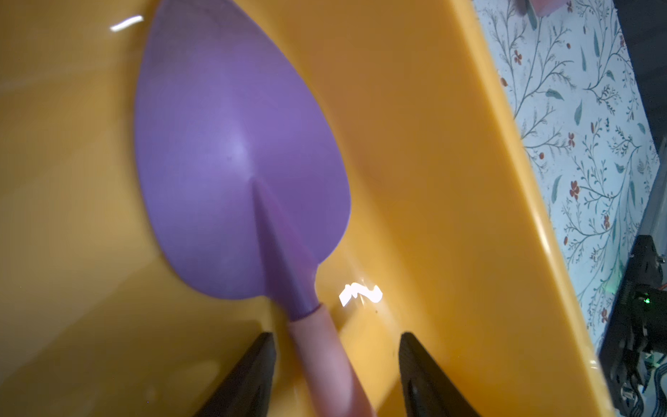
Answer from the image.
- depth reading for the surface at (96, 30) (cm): 7.4
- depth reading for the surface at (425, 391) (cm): 6.9
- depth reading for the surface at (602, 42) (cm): 27.8
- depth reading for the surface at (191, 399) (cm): 8.7
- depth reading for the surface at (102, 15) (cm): 7.5
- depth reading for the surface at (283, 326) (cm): 10.0
